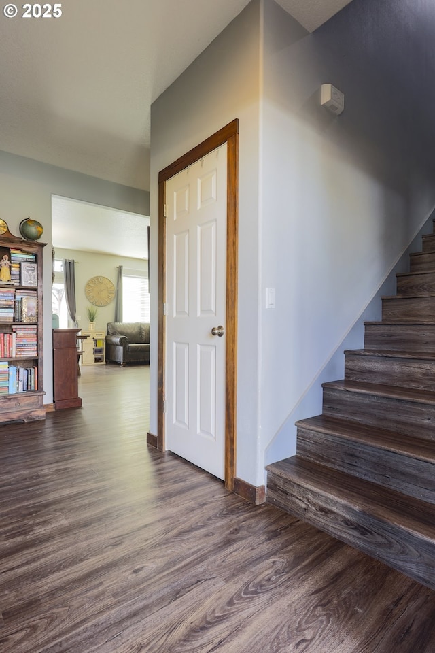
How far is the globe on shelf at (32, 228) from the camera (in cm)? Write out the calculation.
Edges: (19, 229), (43, 229)
Actual size ≈ 26.4 cm
Size in the image = 43 - 19 = 24 px
Focal length ≈ 350 px
Distance = focal length · actual size / size in the image = 350 · 26.4 / 24 = 385.0 cm
